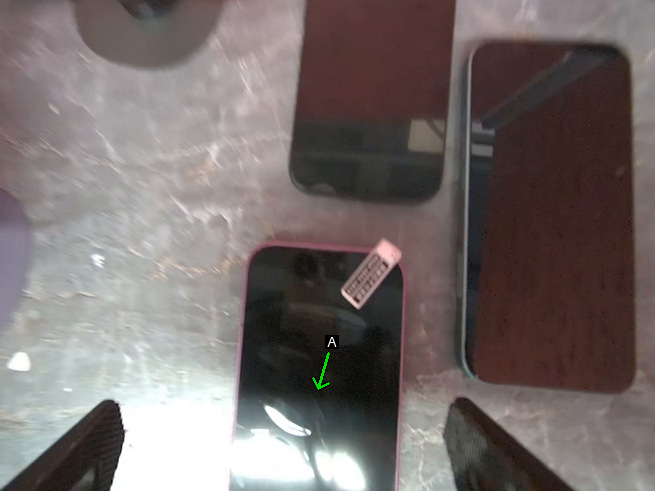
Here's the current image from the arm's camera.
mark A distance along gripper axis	4 cm
